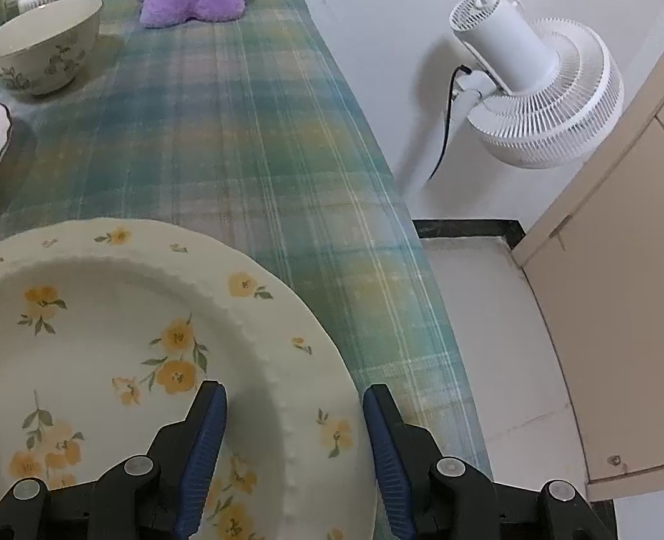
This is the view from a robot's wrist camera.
the spot at x=326, y=123 distance from viewpoint ... 28.4 cm
distance camera to the spot at x=278, y=93 ... 29.6 cm
the spot at x=125, y=348 → the spot at x=164, y=189 length ... 12.0 cm
the spot at x=125, y=348 depth (from camera) ... 13.6 cm
camera distance the spot at x=157, y=98 minus the spot at x=164, y=189 ... 4.8 cm
Euclidean distance the spot at x=449, y=445 to the spot at x=27, y=159 ... 34.0 cm
